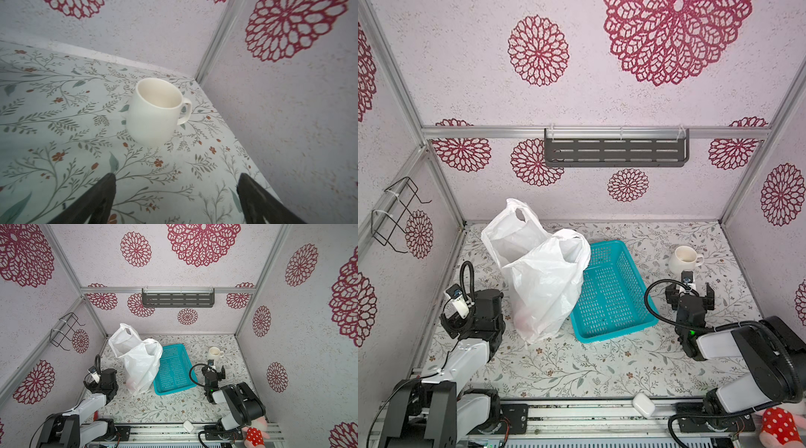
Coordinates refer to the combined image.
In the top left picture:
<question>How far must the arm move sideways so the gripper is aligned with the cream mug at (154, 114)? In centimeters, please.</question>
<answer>Estimate: 3.1 cm left.</answer>
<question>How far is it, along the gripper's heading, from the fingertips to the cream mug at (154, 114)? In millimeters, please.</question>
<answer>About 98 mm.</answer>
